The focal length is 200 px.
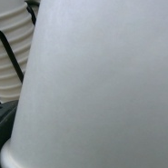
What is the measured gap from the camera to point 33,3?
0.295 m

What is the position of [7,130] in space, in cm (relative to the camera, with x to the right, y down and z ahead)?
(-2.8, 1.7, 7.5)

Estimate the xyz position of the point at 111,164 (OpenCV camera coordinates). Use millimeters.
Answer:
(7, 20, 48)

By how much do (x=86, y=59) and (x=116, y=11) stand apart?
0.014 metres

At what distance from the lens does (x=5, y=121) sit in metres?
0.074

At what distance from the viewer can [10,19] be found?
236 mm

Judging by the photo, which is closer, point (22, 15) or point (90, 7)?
point (90, 7)

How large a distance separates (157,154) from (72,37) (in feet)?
0.123

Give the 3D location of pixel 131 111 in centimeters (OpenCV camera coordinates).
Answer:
(1.2, 0.7, 4.7)

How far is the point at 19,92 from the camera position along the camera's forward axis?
0.273m

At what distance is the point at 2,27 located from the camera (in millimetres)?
232

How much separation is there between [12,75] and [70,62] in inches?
8.79

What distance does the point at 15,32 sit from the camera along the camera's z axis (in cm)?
24.1

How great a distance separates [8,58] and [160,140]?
233 millimetres

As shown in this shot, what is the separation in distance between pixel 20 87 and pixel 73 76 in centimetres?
23.2

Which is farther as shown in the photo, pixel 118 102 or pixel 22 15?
pixel 22 15

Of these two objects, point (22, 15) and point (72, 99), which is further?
point (22, 15)

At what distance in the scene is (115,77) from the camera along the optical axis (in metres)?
0.049

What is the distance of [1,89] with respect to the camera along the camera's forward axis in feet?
0.899

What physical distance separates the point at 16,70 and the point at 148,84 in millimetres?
229

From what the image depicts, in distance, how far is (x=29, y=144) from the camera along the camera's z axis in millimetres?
58
